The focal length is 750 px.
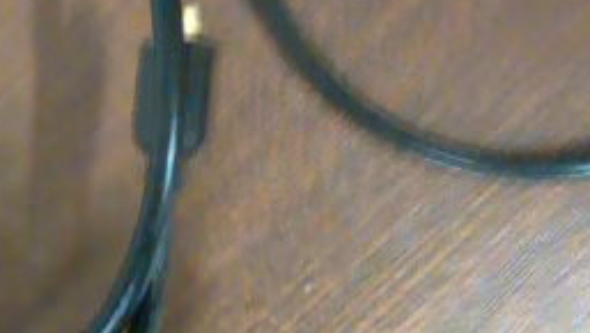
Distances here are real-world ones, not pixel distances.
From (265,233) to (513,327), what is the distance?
0.057 meters

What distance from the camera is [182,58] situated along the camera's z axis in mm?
155

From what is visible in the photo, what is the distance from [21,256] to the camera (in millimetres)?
164

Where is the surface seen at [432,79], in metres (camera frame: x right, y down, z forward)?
(0.031, -0.020, 0.175)

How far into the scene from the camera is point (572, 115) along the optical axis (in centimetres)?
17.6

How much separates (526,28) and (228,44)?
6.8cm

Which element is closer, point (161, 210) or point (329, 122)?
point (161, 210)

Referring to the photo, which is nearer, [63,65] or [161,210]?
[161,210]

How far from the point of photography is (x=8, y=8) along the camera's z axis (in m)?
0.173

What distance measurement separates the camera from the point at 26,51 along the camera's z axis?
0.172 metres

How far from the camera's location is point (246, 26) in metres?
0.175

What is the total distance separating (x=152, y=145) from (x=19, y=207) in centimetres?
3.9

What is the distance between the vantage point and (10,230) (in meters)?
0.165

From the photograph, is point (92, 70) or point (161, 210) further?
point (92, 70)

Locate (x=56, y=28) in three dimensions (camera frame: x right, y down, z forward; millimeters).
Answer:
(-57, -33, 173)

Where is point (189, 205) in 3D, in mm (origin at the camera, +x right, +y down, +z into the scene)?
(-24, 9, 168)

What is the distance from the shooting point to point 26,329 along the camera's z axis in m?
0.162

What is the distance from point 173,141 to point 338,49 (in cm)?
4.8

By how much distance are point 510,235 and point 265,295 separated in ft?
0.182

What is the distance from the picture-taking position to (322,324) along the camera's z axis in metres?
0.166

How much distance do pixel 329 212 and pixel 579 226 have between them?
5.4 centimetres
